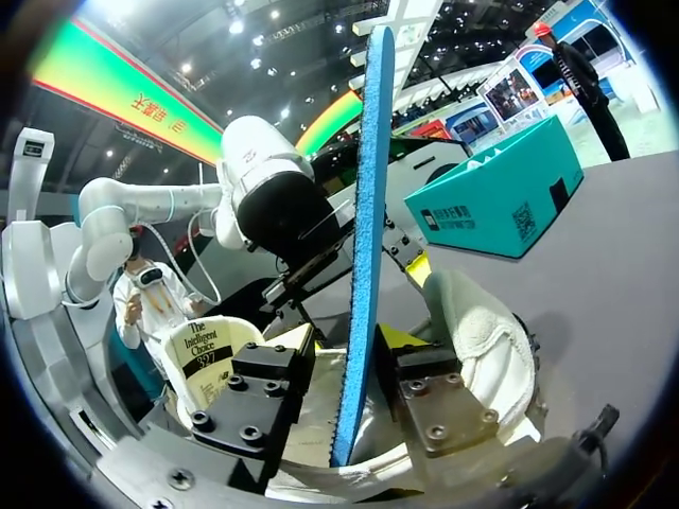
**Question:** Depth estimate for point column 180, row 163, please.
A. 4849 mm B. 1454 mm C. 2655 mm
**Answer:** A. 4849 mm

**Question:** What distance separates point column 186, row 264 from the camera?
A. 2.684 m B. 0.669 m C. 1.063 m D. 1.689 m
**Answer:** A. 2.684 m

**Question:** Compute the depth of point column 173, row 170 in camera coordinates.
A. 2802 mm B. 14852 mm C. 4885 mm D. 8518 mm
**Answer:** C. 4885 mm

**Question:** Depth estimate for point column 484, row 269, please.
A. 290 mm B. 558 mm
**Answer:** A. 290 mm

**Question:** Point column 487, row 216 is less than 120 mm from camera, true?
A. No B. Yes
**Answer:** A. No

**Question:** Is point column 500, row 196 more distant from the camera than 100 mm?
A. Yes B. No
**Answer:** A. Yes

